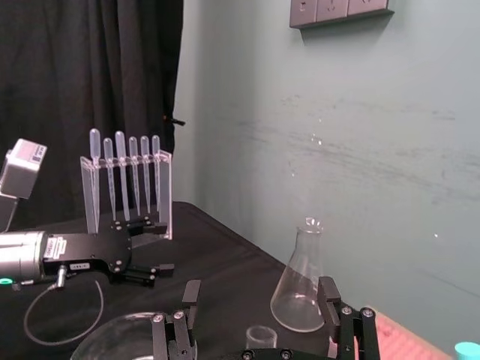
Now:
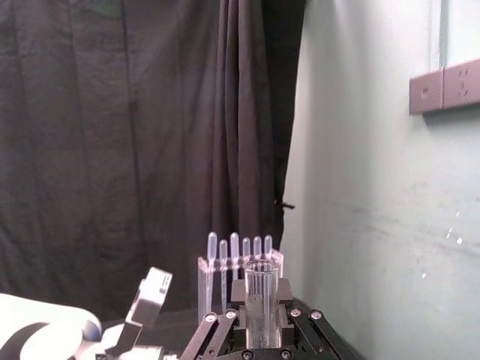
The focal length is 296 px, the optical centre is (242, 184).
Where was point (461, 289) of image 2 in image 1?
[318, 181]
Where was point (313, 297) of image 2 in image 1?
[204, 206]
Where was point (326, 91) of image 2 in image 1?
out of view
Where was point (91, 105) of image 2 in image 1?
out of view
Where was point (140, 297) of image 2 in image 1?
[9, 163]
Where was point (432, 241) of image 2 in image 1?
[300, 145]
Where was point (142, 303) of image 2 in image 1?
[12, 169]
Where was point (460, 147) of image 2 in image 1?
[326, 61]
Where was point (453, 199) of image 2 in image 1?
[318, 108]
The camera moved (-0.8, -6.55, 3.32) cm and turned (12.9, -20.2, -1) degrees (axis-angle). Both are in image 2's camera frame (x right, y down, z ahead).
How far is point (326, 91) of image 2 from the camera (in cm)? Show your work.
Match in image 1: out of view, so can't triangulate
Depth ≈ 113.2 cm
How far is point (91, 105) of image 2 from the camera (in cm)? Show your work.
Match in image 1: out of view, so can't triangulate
Depth ≈ 112.4 cm
